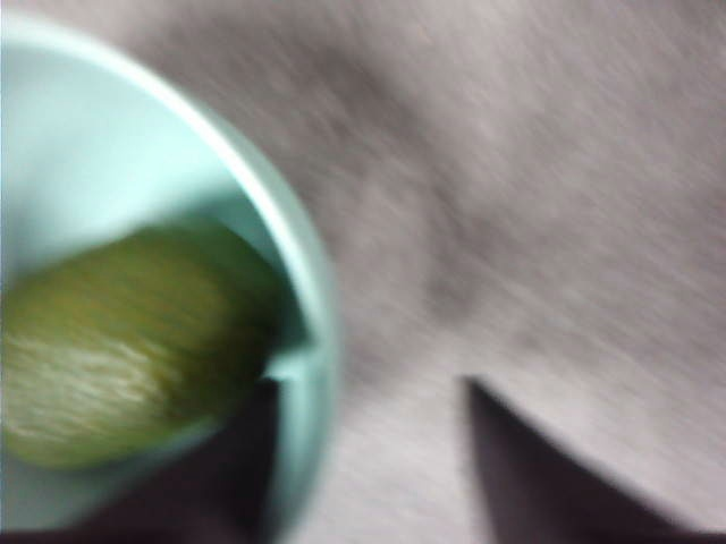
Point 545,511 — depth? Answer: 70mm
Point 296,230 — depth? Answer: 98mm
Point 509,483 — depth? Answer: 81mm
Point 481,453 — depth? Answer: 96mm
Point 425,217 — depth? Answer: 131mm
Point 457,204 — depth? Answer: 129mm
